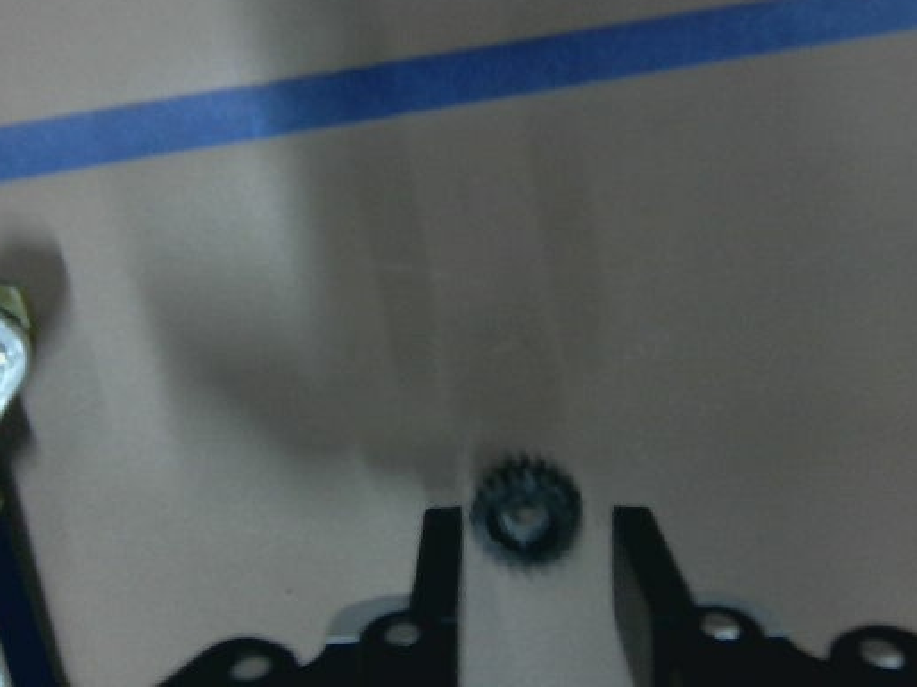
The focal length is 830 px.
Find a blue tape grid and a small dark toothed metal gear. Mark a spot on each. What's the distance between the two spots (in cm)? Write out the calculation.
Blue tape grid: pixel (131, 132), depth ≈ 14.5 cm
Small dark toothed metal gear: pixel (527, 504), depth ≈ 16.9 cm
Gap across the image ≈ 10.1 cm
Depth gap = 16.9 - 14.5 = 2.4 cm
Total distance = √(gap across the image² + depth gap²) = √(10.1² + 2.4²) = 10.4 cm
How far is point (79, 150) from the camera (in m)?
0.145
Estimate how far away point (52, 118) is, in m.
0.143
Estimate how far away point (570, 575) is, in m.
0.174
